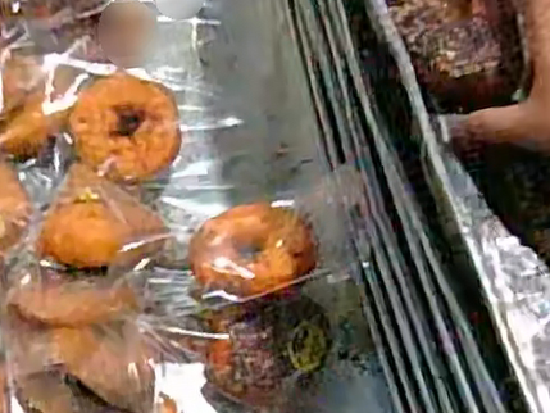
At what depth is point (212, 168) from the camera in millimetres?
821

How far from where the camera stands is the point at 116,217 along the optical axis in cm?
64.9

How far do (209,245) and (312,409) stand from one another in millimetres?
154

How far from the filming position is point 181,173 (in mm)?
812

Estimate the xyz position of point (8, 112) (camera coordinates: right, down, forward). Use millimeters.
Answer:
(-240, -83, 795)

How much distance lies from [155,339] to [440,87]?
290 millimetres

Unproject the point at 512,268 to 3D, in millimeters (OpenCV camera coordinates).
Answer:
(136, 37, 508)

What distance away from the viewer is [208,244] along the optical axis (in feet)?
2.302

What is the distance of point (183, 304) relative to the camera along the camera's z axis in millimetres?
695

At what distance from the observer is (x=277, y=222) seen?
69.7cm

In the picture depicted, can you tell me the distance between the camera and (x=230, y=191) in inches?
32.54

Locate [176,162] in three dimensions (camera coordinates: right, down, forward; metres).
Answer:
(-0.091, -0.039, 0.811)

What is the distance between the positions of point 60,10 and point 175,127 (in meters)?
0.158

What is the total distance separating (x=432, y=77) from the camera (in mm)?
549

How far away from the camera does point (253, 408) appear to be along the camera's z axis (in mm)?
669
